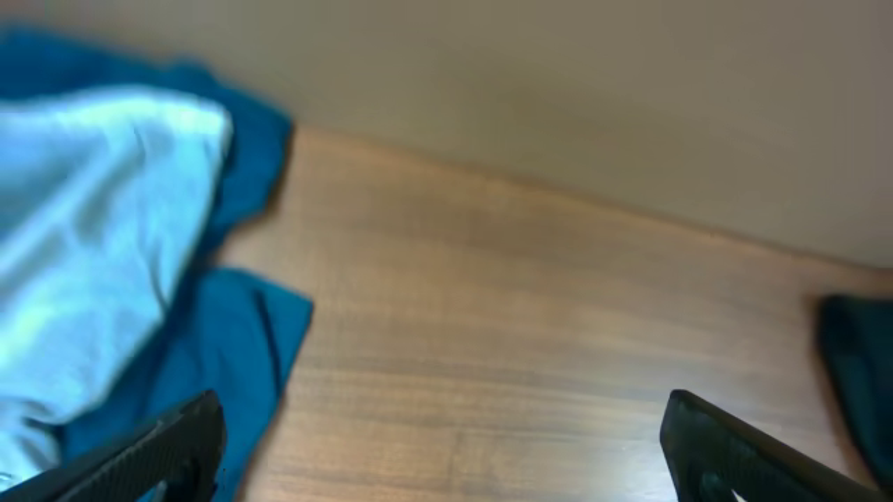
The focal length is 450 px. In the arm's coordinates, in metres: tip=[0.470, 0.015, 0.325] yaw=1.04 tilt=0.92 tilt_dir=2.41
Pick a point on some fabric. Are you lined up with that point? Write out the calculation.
Fabric: at (113, 151)
Where the gripper would land if lowered straight down: (348, 448)
Gap right in the picture ≈ -0.218 m
Gap up in the picture ≈ 0.221 m
Picture right, in the arm's axes = (cos(yaw), sin(yaw)) = (cos(1.04), sin(1.04)) = (0.506, 0.862)
Picture up, in the arm's axes = (-sin(yaw), cos(yaw)) = (-0.862, 0.506)
Move = gap right × picture right + gap up × picture up = -0.218 × (0.506, 0.862) + 0.221 × (-0.862, 0.506) = (-0.301, -0.076) m
Goal = tip + move = (0.470, 0.015) + (-0.301, -0.076) = (0.169, -0.061) m
Length of the move = √((-0.301)² + (-0.076)²) = 0.310 m
Lined up (within 0.02 m)? 0.310 ≥ 0.02, so no
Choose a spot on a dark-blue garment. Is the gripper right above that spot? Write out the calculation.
Dark-blue garment: at (225, 346)
Where the gripper would land if lowered straight down: (348, 448)
Gap right in the picture ≈ -0.111 m
Gap up in the picture ≈ 0.077 m
Picture right, in the arm's axes = (cos(yaw), sin(yaw)) = (cos(1.04), sin(1.04)) = (0.506, 0.862)
Picture up, in the arm's axes = (-sin(yaw), cos(yaw)) = (-0.862, 0.506)
Move = gap right × picture right + gap up × picture up = -0.111 × (0.506, 0.862) + 0.077 × (-0.862, 0.506) = (-0.123, -0.057) m
Goal = tip + move = (0.470, 0.015) + (-0.123, -0.057) = (0.347, -0.042) m
Length of the move = √((-0.123)² + (-0.057)²) = 0.136 m
Lined up (within 0.02 m)? 0.136 ≥ 0.02, so no
